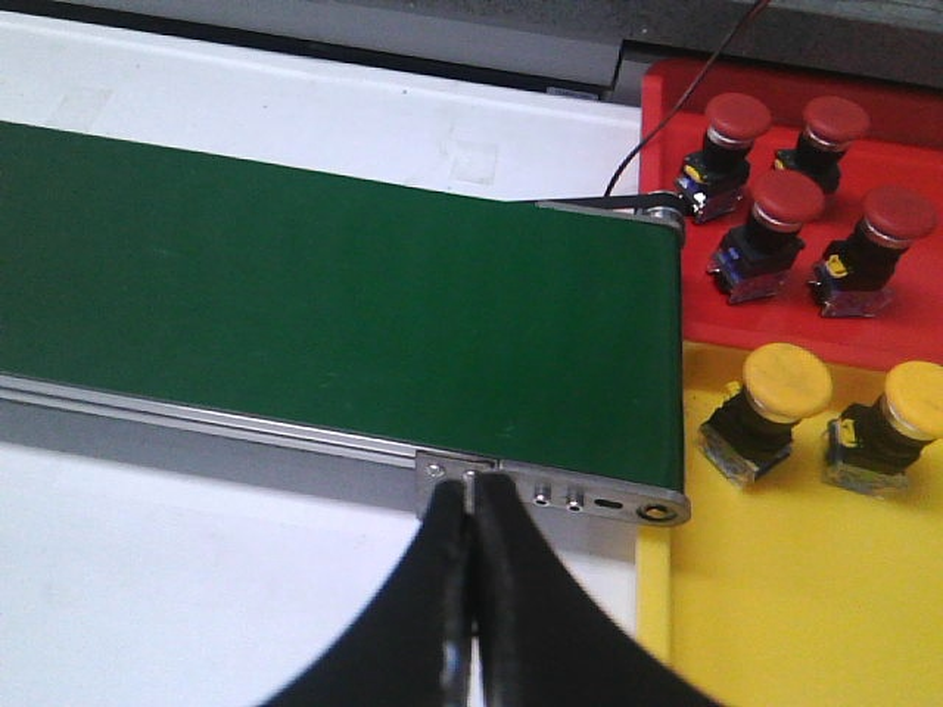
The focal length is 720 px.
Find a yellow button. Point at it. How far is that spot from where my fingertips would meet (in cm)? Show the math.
Where the fingertips would meet: at (480, 533), depth ≈ 11.7 cm
Yellow button: at (787, 382), depth ≈ 31.4 cm
Ahead = object depth - fingertip depth = 31.4 - 11.7 = 19.7 cm
Right of the fingertips ≈ 13.4 cm
Down from the fingertips ≈ -1.3 cm
Straight-line distance = sqrt(ahead^2 + right^2 + down^2) = sqrt(19.7^2 + 13.4^2 + (-1.3)^2) = 23.9 cm
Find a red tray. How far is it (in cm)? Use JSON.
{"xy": [902, 148], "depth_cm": 52.7}
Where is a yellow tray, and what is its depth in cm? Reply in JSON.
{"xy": [797, 589], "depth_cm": 33.5}
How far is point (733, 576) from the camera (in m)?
0.34
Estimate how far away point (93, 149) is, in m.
0.39
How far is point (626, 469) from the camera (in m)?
0.29
